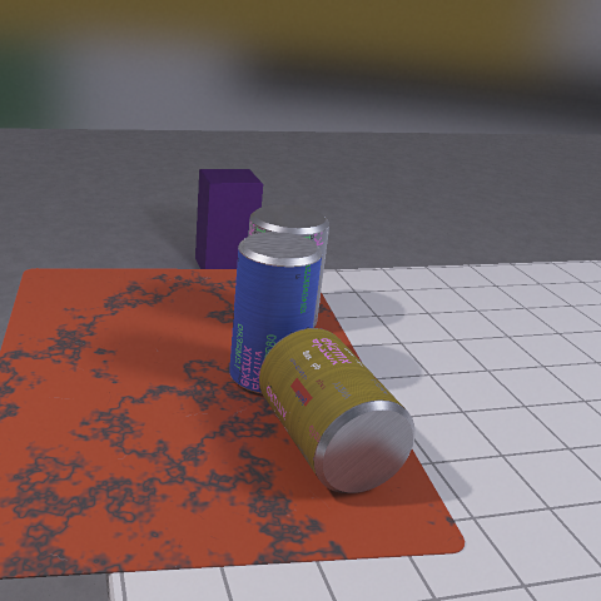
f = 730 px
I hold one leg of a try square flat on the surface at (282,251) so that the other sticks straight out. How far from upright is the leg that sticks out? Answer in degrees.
0

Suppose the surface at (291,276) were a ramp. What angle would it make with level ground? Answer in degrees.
90

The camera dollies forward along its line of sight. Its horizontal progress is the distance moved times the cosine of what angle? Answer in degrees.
25

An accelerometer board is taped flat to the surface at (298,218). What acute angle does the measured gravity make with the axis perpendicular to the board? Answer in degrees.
0

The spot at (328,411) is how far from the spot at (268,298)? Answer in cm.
11.9

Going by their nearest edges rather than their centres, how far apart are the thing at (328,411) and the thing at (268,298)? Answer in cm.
1.5

